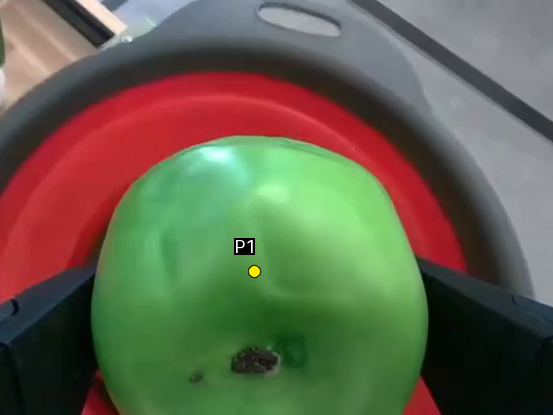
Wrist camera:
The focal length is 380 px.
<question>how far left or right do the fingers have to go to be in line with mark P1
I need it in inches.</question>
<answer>Left: 0.2 in</answer>
